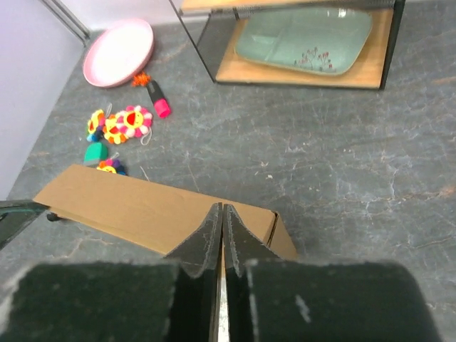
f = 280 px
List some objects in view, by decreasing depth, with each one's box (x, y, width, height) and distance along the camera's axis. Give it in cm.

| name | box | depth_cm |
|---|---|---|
| pink plate | [83, 19, 71, 69] | 68.3 |
| orange spiky ball | [132, 72, 20, 15] | 61.5 |
| colorful flower toy | [87, 109, 18, 33] | 59.0 |
| colorful flower toy | [103, 115, 25, 30] | 57.2 |
| green block | [83, 142, 25, 24] | 56.0 |
| colorful flower toy | [116, 105, 36, 33] | 55.8 |
| colorful flower toy | [97, 158, 29, 17] | 53.8 |
| green plastic tray | [235, 7, 138, 69] | 46.9 |
| brown cardboard box | [33, 165, 264, 94] | 25.4 |

